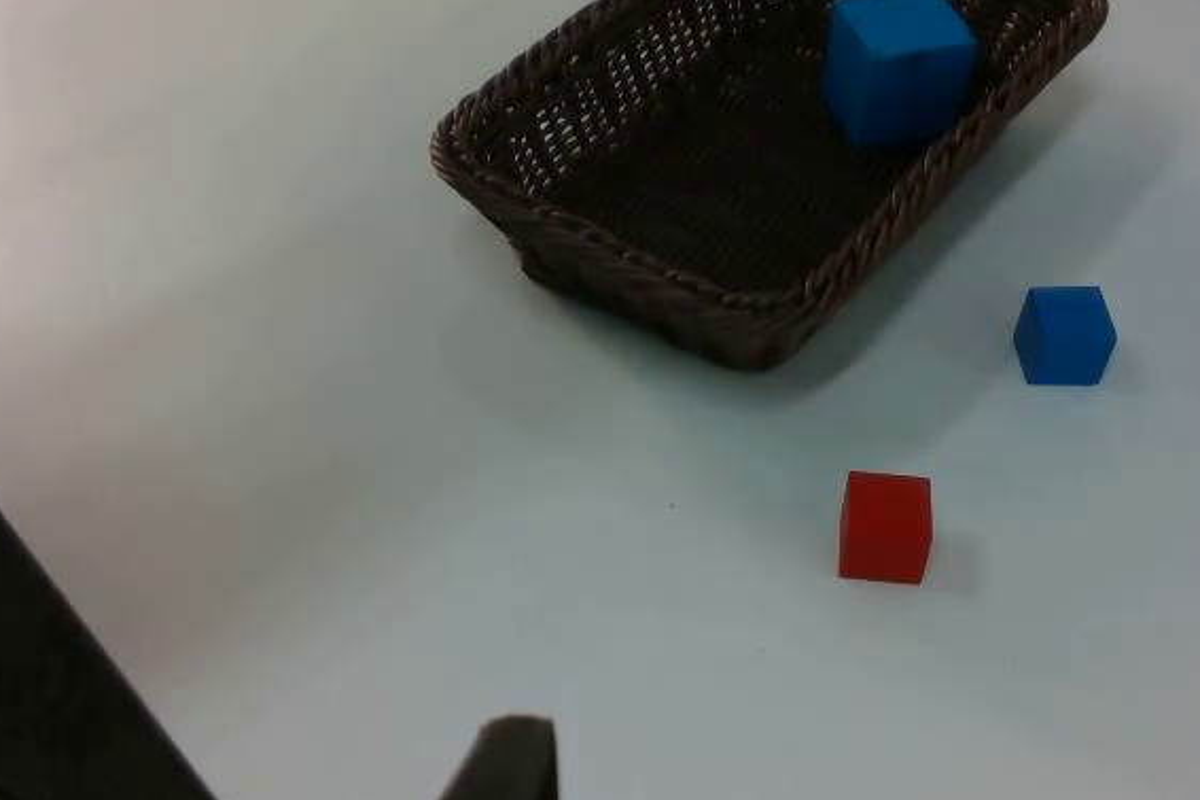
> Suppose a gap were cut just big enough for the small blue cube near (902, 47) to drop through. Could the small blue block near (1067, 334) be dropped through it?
yes
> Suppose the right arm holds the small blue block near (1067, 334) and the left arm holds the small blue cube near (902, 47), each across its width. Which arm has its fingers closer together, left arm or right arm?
right arm
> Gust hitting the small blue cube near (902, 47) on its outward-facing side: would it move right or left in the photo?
left
